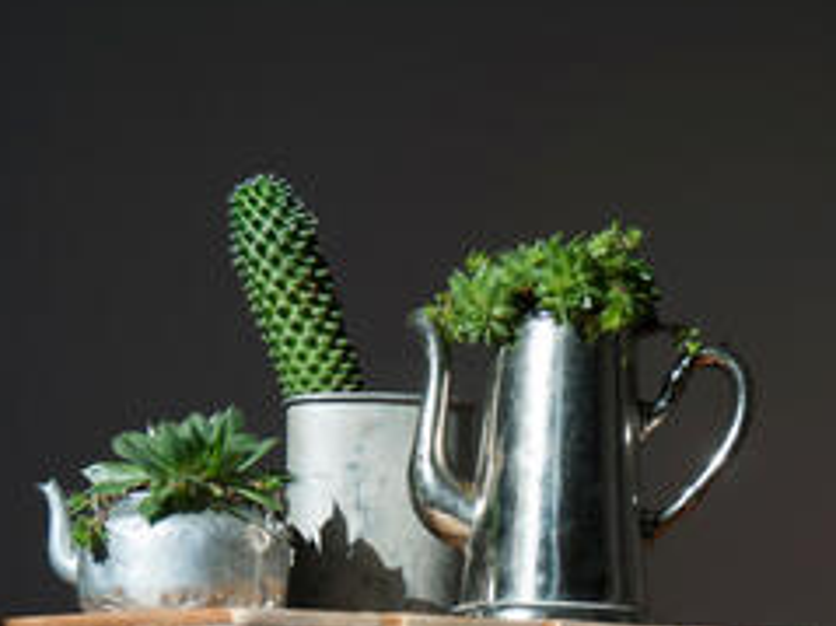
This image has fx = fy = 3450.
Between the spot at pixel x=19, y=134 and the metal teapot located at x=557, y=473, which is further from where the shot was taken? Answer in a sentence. Of the metal teapot located at x=557, y=473 and the spot at pixel x=19, y=134, the camera is farther from the spot at pixel x=19, y=134.
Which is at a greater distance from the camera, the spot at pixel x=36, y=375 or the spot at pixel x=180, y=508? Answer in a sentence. Measured from the camera, the farther of the spot at pixel x=36, y=375 and the spot at pixel x=180, y=508 is the spot at pixel x=36, y=375.
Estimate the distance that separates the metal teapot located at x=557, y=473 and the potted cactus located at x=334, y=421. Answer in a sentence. Measured in 3D, the distance from the metal teapot located at x=557, y=473 to the potted cactus located at x=334, y=421 is 0.6 ft.
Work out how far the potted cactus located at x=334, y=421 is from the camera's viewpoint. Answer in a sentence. Along the camera's viewing axis, the potted cactus located at x=334, y=421 is 7.0 ft out.
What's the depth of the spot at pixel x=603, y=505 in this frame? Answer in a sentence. Judging by eye, the spot at pixel x=603, y=505 is 6.7 ft from the camera.
